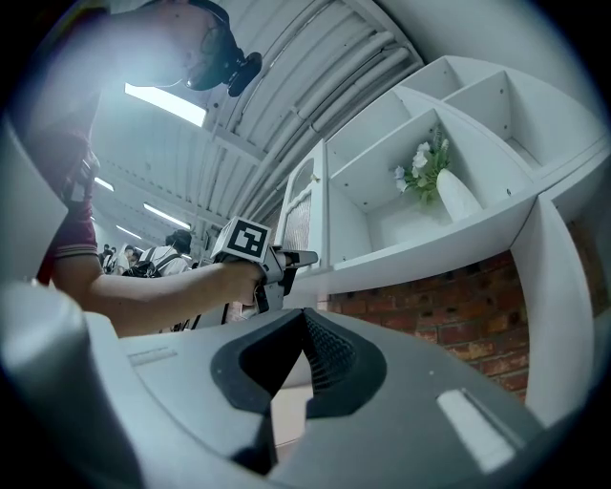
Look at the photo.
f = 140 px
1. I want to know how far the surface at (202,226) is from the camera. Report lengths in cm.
About 333.0 centimetres.
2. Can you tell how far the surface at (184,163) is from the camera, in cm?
About 175.5 centimetres.
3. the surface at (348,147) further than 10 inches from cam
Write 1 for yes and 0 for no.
1
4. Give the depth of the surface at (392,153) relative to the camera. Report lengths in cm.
About 36.0 centimetres.
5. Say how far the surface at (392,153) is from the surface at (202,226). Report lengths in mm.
About 4217 millimetres.
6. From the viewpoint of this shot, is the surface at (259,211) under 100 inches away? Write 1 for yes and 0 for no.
1
